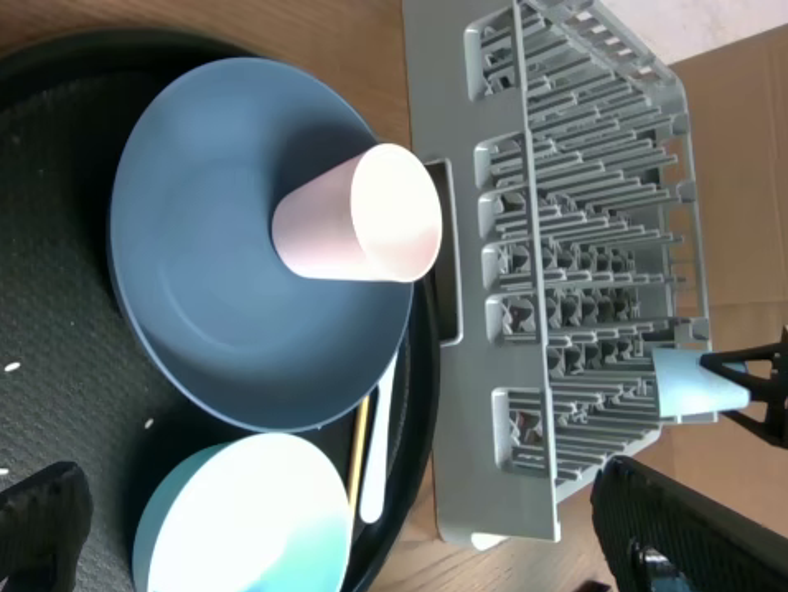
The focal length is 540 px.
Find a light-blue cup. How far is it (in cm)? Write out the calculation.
Position in the image: (246, 516)
Edge pixels: (144, 513), (348, 513)
Size in the image = 348 − 144 = 204 px
Physical size ≈ 11.1 cm
Depth = focal length × physical size / size in the image = 540 × 11.1 / 204 = 29.4 cm
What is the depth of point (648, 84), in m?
0.699
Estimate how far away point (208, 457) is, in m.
0.254
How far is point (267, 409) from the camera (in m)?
0.292
